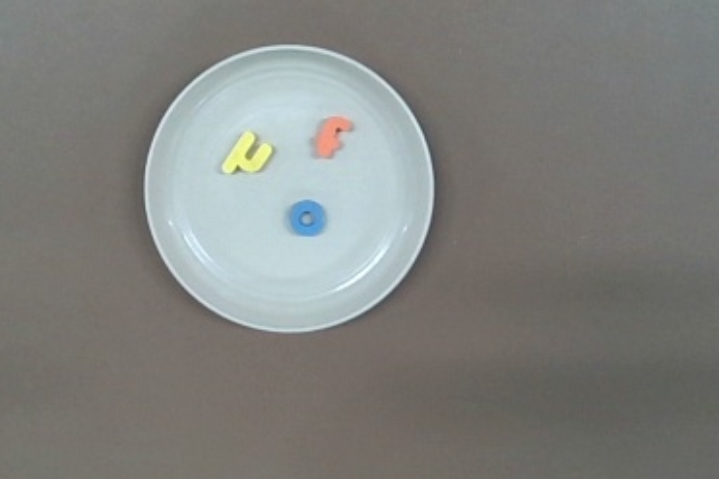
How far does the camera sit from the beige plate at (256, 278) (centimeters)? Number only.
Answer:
54.7
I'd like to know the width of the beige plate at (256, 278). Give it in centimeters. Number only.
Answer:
20.0
